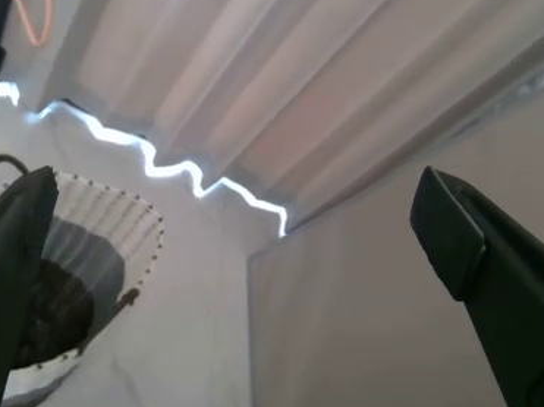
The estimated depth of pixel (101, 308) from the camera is 1.0 m.
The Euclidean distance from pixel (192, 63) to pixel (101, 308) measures 0.7 m.
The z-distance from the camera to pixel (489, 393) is 0.9 m.
